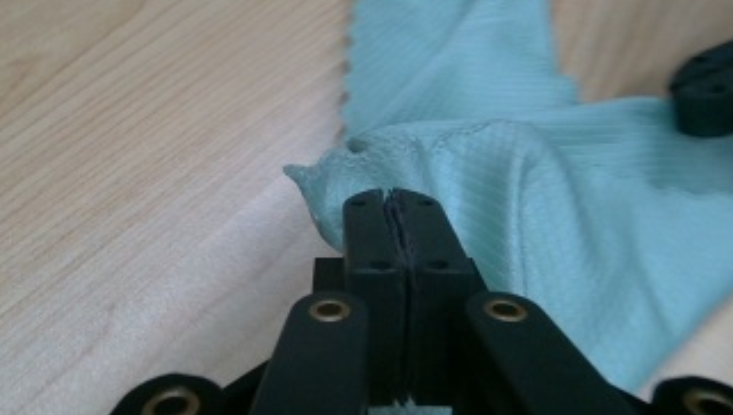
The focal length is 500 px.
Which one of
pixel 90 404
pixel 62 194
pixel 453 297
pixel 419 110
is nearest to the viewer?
pixel 453 297

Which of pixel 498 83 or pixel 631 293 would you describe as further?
pixel 498 83

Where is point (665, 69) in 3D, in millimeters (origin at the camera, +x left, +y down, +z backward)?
(-116, -54, -198)

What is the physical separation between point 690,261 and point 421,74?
0.334ft

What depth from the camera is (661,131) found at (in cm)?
16.6

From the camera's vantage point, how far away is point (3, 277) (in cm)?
13.0

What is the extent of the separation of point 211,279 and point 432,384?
3.24 inches

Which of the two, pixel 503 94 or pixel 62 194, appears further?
pixel 503 94

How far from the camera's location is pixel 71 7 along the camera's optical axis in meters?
0.17

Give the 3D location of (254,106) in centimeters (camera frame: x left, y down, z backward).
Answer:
(3.8, -3.4, -16.6)

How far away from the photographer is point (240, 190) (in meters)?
0.15

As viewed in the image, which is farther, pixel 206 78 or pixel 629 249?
pixel 206 78

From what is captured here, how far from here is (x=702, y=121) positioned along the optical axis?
0.16 metres

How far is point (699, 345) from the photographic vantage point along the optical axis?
5.77 inches

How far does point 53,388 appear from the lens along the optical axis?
120mm

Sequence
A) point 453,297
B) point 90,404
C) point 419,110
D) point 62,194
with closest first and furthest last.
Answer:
point 453,297 → point 90,404 → point 62,194 → point 419,110

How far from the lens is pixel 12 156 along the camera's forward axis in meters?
0.15

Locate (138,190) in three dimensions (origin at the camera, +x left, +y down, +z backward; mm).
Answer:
(70, -5, -147)

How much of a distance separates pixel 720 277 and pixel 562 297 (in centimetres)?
6.6

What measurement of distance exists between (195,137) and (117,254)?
0.04m

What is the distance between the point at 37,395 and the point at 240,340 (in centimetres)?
5.1

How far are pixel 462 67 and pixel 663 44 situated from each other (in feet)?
0.30

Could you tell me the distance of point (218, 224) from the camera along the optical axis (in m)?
0.14
